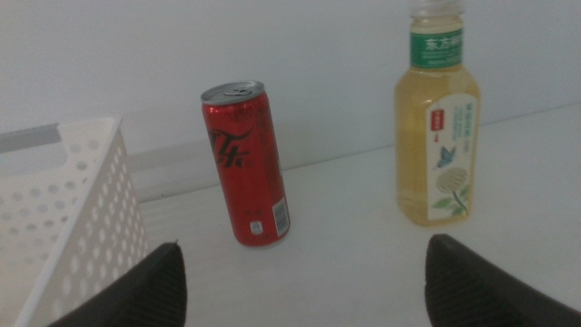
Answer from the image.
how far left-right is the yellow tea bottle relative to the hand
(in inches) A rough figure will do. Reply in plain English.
The TCP must translate sideways to align with the yellow tea bottle, by 4 in right.
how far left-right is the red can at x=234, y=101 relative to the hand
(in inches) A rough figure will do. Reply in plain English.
The TCP must translate sideways to align with the red can, by 2 in left.
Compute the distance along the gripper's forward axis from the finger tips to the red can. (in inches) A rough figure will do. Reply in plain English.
The approach-axis offset between the TCP and the red can is 8 in.
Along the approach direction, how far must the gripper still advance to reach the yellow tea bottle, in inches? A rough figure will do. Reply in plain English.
Ignoring sideways offset, the yellow tea bottle is ahead of the fingertips along the gripper's pointing direction by 9 in.
